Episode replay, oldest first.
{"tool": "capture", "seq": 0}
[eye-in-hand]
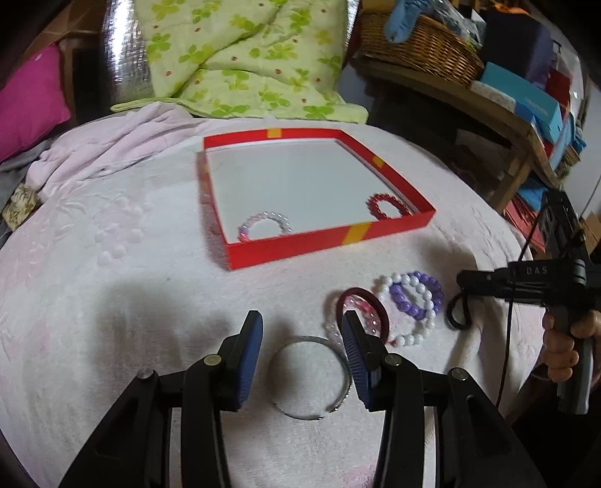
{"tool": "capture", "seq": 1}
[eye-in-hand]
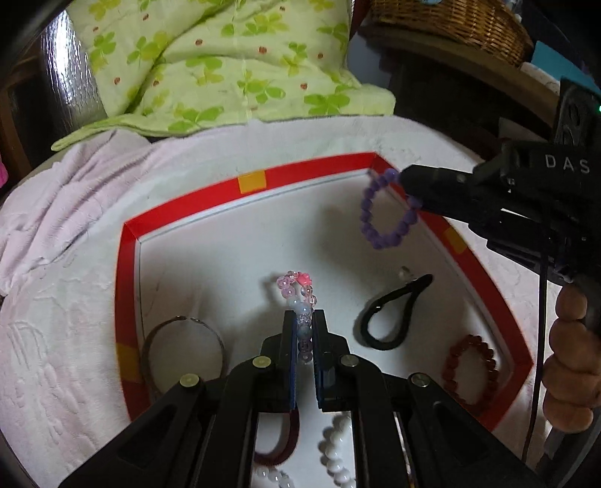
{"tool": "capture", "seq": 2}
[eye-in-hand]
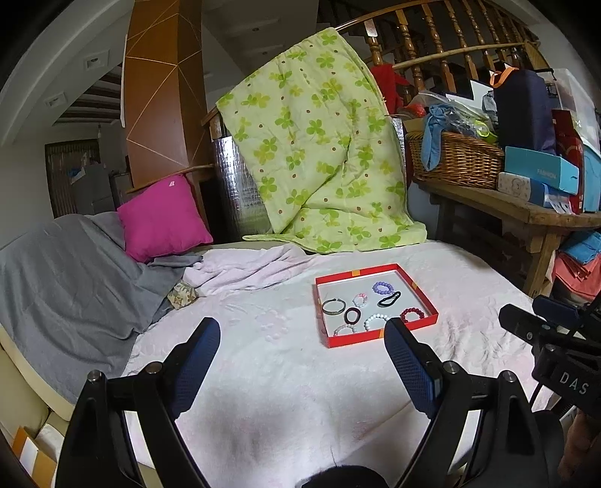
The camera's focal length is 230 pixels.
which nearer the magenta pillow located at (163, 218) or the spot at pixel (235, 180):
magenta pillow located at (163, 218)
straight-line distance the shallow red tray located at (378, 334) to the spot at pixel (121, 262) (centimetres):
89.1
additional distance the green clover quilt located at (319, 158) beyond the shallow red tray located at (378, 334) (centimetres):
57.5
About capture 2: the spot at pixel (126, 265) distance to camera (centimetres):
69.4
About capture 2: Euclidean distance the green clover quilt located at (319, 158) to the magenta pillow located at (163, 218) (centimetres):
76.3
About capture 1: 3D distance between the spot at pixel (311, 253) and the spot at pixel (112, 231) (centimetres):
23.5
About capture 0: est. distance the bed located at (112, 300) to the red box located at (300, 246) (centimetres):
18.7
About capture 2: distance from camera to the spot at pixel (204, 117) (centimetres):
106.9
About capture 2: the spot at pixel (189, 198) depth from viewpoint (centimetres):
92.9
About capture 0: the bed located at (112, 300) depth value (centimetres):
15.6
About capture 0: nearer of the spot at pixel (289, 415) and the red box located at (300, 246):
spot at pixel (289, 415)
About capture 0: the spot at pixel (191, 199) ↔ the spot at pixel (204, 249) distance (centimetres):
8.9
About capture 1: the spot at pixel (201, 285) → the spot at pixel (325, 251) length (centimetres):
9.8
